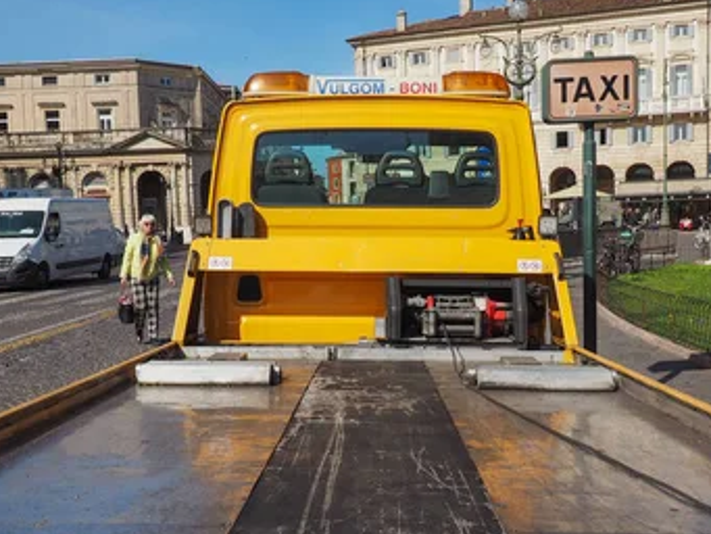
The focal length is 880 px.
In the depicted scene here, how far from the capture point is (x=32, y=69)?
80052 millimetres

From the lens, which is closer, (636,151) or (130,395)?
(130,395)

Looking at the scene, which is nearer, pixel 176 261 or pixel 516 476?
pixel 516 476

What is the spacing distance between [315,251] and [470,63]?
71988mm

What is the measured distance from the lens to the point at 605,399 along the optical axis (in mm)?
4094

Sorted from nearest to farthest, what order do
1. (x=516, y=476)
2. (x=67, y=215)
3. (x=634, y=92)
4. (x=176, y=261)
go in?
(x=516, y=476) → (x=634, y=92) → (x=67, y=215) → (x=176, y=261)

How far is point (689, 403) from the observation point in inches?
145

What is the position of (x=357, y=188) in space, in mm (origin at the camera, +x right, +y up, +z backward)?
(12, 506, -5771)

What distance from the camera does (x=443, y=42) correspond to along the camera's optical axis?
245 feet

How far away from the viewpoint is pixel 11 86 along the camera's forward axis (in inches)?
3144

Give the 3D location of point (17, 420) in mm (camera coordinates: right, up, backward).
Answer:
(-1372, -622, -3495)

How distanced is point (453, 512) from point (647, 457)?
3.29 ft

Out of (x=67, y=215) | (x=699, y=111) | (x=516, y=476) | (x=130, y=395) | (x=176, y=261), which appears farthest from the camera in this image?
(x=699, y=111)

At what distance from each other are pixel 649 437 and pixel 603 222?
19.0m

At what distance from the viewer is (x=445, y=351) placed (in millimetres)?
4889

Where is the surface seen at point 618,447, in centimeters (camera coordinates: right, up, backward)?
(101, -70, -336)

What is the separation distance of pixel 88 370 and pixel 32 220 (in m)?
15.1

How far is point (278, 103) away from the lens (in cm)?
577

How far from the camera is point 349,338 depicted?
5.60m

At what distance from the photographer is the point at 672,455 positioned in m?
3.28

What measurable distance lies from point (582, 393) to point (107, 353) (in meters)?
8.93

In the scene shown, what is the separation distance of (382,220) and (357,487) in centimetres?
294
